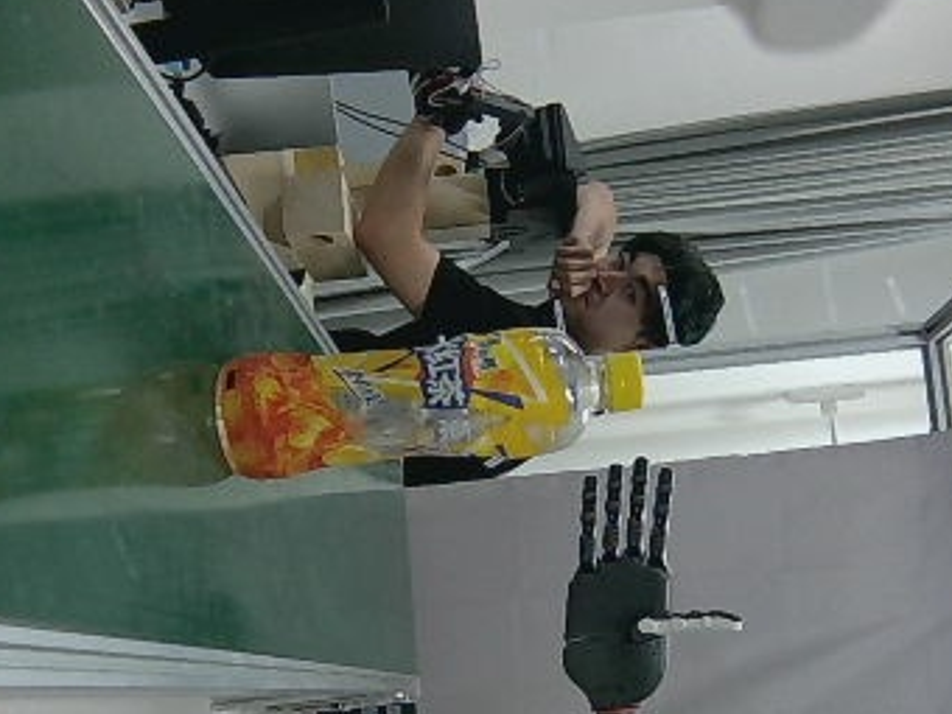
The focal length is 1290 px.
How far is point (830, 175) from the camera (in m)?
2.864
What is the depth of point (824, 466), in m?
1.754
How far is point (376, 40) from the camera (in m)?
1.349
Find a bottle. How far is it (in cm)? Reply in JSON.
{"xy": [516, 390], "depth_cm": 71.1}
